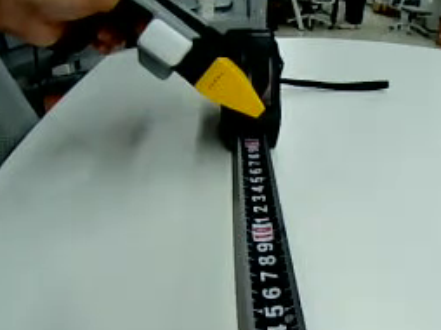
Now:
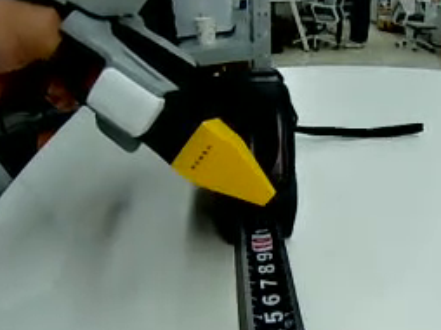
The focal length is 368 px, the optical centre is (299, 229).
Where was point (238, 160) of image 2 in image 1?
[241, 84]
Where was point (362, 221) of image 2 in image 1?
[329, 142]
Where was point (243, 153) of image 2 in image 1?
[244, 80]
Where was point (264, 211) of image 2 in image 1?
[256, 125]
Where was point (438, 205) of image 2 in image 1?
[391, 137]
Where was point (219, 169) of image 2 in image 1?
[227, 89]
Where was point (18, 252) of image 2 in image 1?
[55, 163]
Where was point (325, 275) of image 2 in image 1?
[298, 172]
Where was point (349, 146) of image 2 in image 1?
[326, 96]
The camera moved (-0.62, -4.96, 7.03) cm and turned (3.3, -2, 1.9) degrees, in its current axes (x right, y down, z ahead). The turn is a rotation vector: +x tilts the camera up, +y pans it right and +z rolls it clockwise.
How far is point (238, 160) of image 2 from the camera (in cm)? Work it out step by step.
Same point in image 1: (241, 84)
Lens distortion: too large to triangulate
Depth ≈ 16.5 cm
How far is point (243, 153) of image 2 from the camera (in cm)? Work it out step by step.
Same point in image 1: (244, 80)
Lens distortion: too large to triangulate
Depth ≈ 16.6 cm
